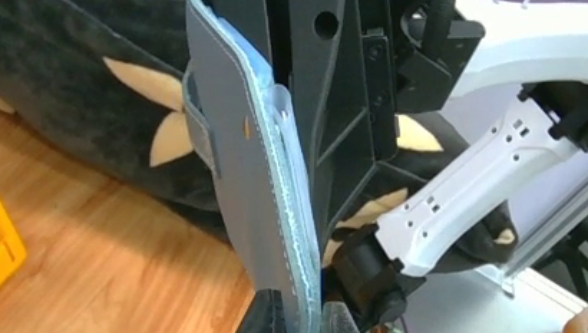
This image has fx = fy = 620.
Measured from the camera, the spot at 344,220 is 25.2in away.
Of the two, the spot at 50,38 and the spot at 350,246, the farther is the spot at 350,246.
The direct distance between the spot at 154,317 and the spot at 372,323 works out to 8.6in.
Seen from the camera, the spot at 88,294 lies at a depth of 23.2in.
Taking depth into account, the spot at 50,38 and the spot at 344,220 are 12.6in apart.
